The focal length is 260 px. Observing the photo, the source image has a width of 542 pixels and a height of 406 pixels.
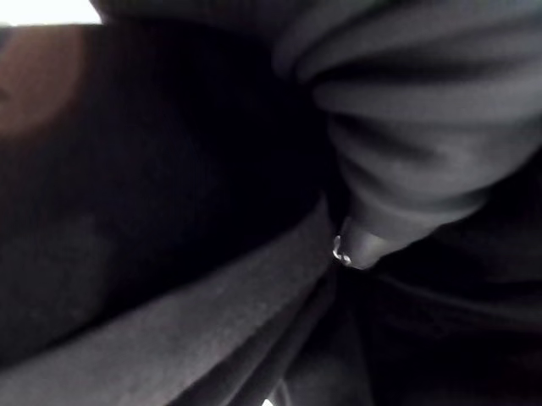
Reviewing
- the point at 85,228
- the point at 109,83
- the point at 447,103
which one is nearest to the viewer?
the point at 447,103

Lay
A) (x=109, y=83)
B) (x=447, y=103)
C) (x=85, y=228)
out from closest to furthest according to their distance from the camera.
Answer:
(x=447, y=103)
(x=85, y=228)
(x=109, y=83)

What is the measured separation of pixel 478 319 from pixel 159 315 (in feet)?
0.28

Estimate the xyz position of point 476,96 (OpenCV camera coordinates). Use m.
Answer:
(0.032, -0.020, 0.043)

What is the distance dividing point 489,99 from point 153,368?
0.12m

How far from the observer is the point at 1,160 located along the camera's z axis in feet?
0.21

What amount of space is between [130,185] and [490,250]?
104 mm

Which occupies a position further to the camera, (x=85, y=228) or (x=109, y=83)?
(x=109, y=83)

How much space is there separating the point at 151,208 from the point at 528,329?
0.375 feet

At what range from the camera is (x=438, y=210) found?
62 millimetres

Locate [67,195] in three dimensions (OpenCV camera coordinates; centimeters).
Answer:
(-5.3, -0.6, 6.7)

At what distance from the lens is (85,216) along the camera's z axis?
0.07 m

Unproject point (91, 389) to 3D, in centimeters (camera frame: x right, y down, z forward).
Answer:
(-3.1, 2.8, 4.4)

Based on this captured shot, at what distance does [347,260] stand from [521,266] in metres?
0.05

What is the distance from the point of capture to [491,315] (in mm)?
75

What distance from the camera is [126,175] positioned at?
0.250ft

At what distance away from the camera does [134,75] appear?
9.1 cm

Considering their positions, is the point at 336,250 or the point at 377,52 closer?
the point at 377,52

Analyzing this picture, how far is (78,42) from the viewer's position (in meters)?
0.08

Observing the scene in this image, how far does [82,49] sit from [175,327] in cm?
8.9

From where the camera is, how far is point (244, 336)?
60 mm

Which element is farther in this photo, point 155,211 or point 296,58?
point 155,211

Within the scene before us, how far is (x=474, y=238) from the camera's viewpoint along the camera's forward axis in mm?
78
